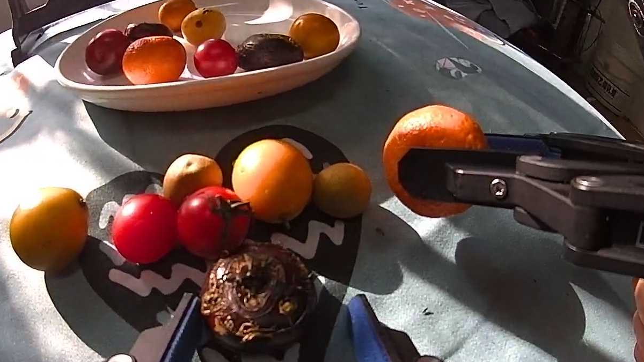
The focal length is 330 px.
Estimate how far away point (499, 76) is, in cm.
25.0
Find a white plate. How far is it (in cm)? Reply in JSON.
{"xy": [251, 12], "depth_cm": 32.1}
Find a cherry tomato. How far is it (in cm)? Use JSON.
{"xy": [144, 225], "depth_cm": 12.6}
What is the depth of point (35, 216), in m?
0.11
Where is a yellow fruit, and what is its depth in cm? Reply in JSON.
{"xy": [48, 227], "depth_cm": 11.7}
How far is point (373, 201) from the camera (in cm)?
16.4
